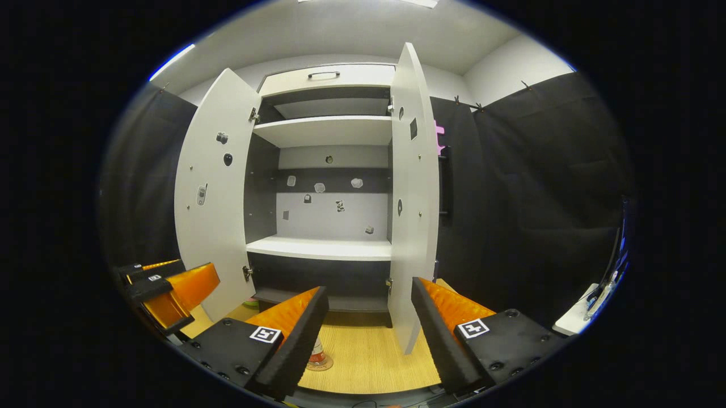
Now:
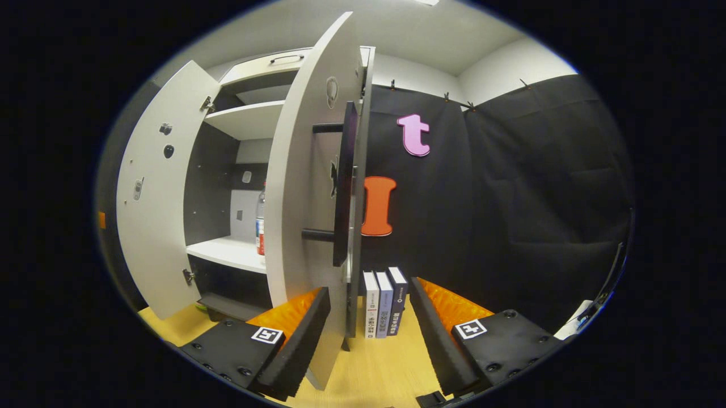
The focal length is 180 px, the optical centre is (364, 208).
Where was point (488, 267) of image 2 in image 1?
[503, 252]
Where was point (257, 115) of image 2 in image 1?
[304, 128]
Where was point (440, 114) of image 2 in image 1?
[453, 117]
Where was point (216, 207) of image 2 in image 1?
[265, 209]
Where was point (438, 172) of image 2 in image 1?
[454, 170]
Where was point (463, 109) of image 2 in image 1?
[472, 110]
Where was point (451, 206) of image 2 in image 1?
[468, 199]
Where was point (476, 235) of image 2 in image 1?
[490, 224]
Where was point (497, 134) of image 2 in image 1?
[504, 132]
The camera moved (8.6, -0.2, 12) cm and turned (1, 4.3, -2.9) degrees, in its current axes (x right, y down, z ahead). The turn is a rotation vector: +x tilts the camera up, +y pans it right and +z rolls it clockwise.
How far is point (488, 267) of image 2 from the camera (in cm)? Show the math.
Same point in image 1: (503, 252)
Lens distortion: too large to triangulate
Depth ≈ 72.9 cm
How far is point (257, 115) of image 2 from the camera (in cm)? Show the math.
Same point in image 1: (304, 128)
Lens distortion: too large to triangulate
Depth ≈ 37.0 cm
